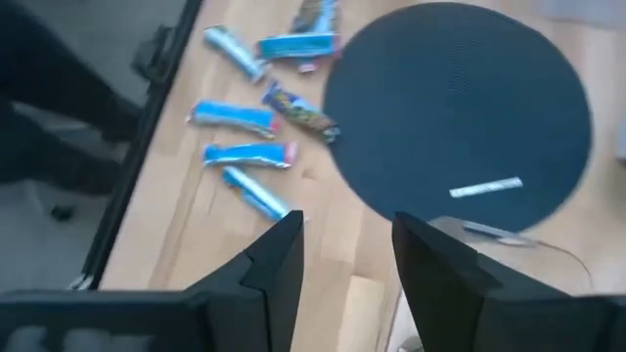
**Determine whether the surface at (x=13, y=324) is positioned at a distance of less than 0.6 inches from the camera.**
no

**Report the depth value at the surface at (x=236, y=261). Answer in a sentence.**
The surface at (x=236, y=261) sits 2.6 inches from the camera.

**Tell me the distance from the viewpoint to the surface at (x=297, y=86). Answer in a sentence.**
The distance from the camera to the surface at (x=297, y=86) comes out to 19.4 inches.

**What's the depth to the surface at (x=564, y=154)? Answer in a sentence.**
In camera coordinates, the surface at (x=564, y=154) has a depth of 17.8 inches.

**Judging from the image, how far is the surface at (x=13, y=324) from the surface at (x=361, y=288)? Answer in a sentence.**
The direct distance between the surface at (x=13, y=324) and the surface at (x=361, y=288) works out to 16.3 inches.

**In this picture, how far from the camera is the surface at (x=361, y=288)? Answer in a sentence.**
From where the picture was taken, the surface at (x=361, y=288) is about 16.3 inches away.

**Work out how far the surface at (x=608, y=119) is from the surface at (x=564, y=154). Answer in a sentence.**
Going straight from the surface at (x=608, y=119) to the surface at (x=564, y=154) covers 3.6 inches.

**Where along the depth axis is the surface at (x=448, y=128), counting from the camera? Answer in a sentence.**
The camera is separated from the surface at (x=448, y=128) by 18.4 inches.

